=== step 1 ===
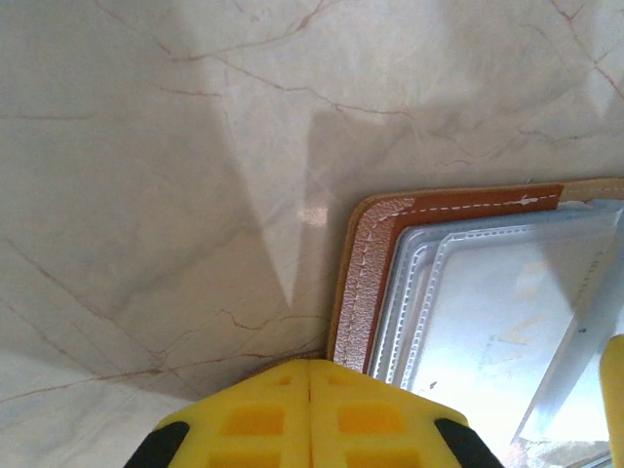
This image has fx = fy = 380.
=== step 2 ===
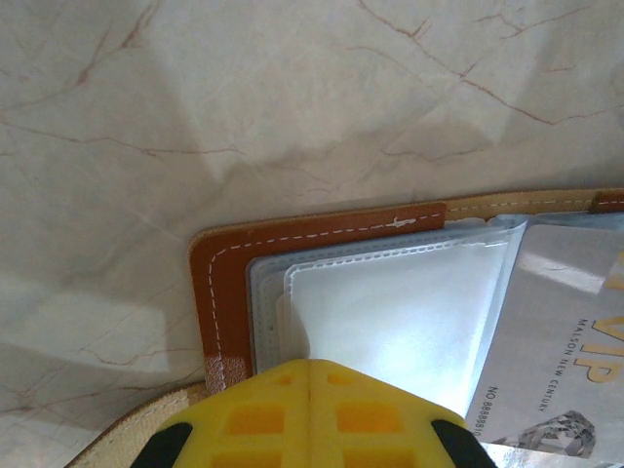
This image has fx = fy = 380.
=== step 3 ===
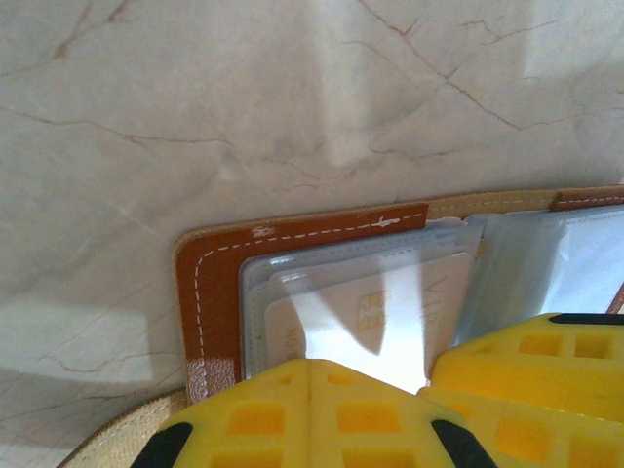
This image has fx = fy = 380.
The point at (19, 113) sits 52 mm from the camera.
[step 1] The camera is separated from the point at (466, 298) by 91 mm.
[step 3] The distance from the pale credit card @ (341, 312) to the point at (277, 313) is 16 mm.
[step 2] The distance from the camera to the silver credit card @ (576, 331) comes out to 105 mm.
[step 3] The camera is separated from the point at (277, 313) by 81 mm.
